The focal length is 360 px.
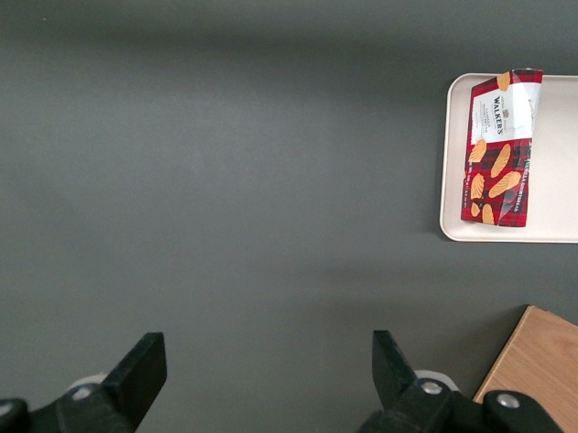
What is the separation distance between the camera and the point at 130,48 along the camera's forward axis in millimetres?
557

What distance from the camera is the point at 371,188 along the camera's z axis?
57.8 centimetres

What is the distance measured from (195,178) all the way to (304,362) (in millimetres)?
363

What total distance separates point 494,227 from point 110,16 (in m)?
0.70

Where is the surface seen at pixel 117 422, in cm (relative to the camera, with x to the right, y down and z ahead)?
(-4.1, 4.9, 8.3)

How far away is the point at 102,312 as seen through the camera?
0.60 m

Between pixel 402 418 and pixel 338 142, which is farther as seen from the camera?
pixel 338 142

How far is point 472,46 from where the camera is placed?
1.817 ft

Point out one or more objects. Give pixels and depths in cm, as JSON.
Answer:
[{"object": "cabinet", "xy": [536, 362], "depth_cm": 52.8}, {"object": "tray", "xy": [454, 229], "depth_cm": 58.2}, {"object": "box", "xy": [499, 149], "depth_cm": 50.2}]

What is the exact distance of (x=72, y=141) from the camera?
0.57 meters

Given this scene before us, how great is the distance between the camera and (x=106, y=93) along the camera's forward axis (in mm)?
565

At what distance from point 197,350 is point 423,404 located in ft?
1.90

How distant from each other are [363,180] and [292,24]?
0.27 metres

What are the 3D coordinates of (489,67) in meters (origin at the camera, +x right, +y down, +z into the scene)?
(0.317, -0.236, 0.557)

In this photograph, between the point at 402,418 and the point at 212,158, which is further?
the point at 212,158

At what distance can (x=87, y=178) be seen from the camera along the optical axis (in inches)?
22.82

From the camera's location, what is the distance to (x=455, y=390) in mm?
104
